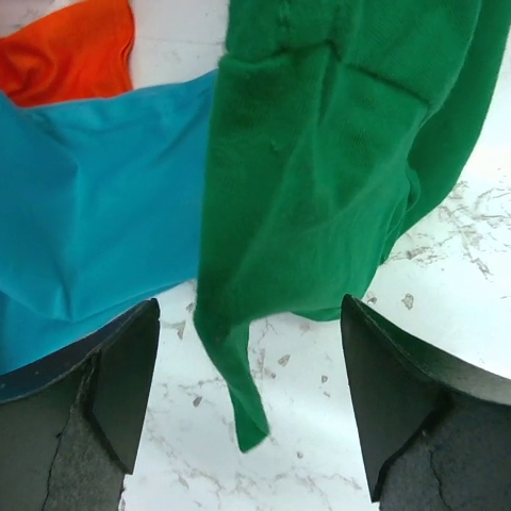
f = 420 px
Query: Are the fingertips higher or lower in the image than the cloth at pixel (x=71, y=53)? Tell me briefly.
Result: In the image, the fingertips appear lower than the cloth at pixel (x=71, y=53).
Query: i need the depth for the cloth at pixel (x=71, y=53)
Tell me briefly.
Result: About 14.6 in from the camera.
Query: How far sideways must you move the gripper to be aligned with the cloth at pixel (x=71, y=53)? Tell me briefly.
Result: Just about 6.3 in left.
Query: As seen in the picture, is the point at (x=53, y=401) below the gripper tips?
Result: Yes.
